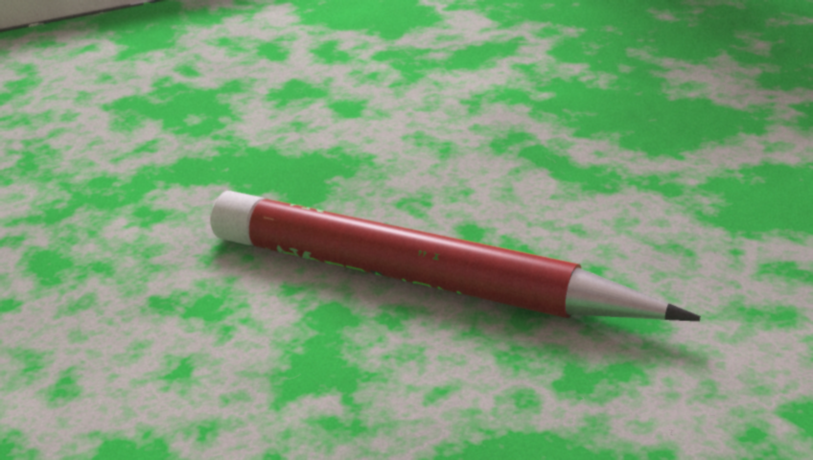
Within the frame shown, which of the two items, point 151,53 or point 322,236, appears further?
point 151,53

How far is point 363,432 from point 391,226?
6.5 cm

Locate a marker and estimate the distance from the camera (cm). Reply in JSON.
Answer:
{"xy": [432, 260], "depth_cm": 27.7}

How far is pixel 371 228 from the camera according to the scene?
28.7 centimetres

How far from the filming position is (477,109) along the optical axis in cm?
37.6

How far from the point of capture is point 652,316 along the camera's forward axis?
260 mm

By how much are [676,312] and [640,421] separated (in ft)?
0.104

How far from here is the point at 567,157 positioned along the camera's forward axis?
1.125 feet

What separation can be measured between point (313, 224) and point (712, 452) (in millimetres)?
118

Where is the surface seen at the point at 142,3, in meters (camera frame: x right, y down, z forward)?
(-0.116, -0.099, 0.484)

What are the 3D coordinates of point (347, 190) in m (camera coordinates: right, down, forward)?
(-0.018, -0.012, 0.333)

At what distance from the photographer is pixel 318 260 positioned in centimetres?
29.5

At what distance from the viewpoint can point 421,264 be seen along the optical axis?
0.278m

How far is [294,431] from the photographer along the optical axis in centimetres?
24.1

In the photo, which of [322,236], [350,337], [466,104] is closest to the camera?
[350,337]

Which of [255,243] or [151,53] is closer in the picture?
[255,243]

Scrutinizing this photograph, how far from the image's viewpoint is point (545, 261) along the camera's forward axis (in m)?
0.269

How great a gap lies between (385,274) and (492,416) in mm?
58
